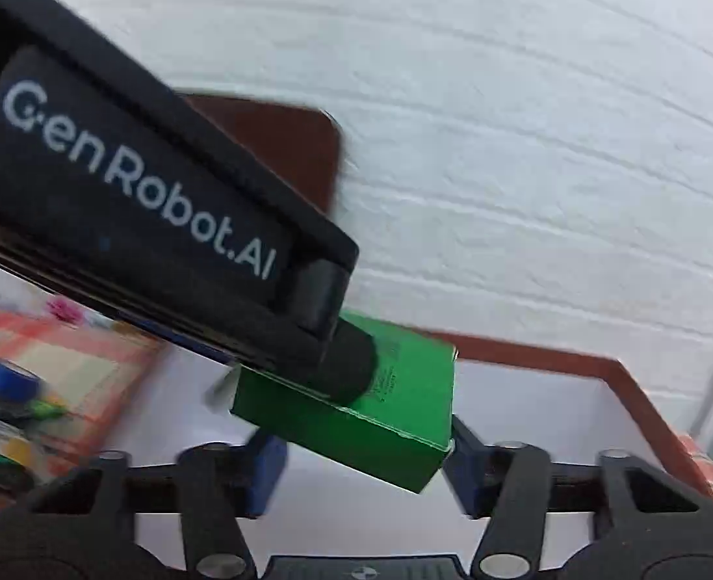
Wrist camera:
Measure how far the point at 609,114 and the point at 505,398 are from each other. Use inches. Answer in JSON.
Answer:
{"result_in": 11}
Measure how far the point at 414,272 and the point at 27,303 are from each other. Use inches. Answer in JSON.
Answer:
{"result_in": 16}
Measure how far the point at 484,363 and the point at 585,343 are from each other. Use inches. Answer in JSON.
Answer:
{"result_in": 9}
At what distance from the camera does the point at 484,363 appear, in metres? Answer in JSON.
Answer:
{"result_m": 0.29}
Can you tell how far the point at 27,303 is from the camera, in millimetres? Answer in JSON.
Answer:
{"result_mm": 438}
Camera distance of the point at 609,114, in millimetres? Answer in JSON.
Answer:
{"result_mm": 374}
